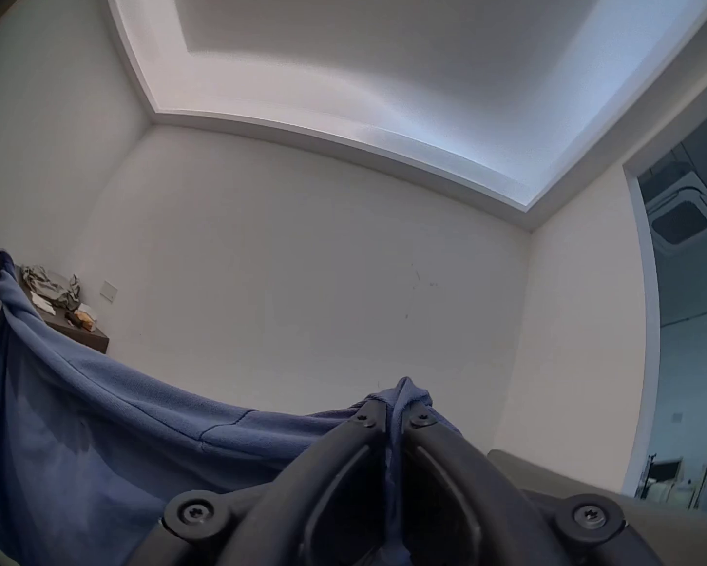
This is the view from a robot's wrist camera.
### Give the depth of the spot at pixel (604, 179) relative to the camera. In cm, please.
90.2 centimetres

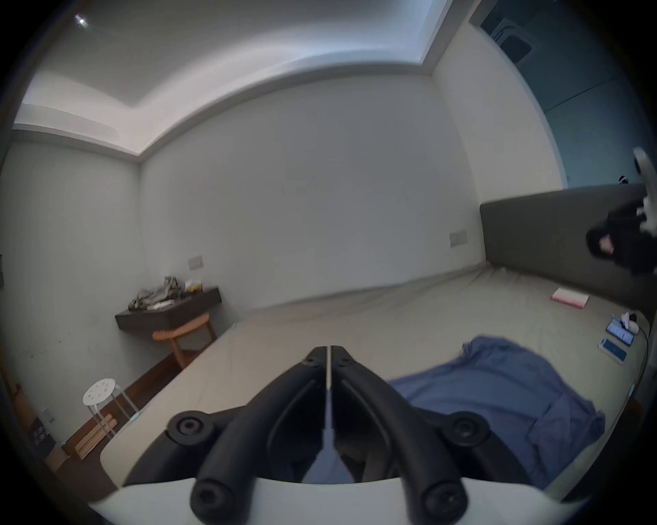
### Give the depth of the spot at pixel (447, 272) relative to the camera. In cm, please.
134.3 centimetres

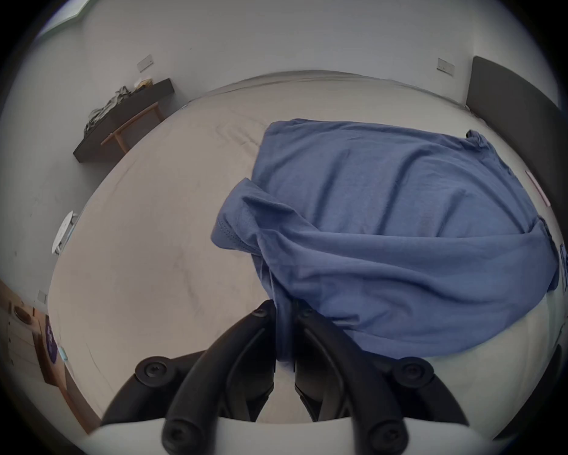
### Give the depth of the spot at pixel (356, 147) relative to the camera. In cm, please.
21.7 centimetres

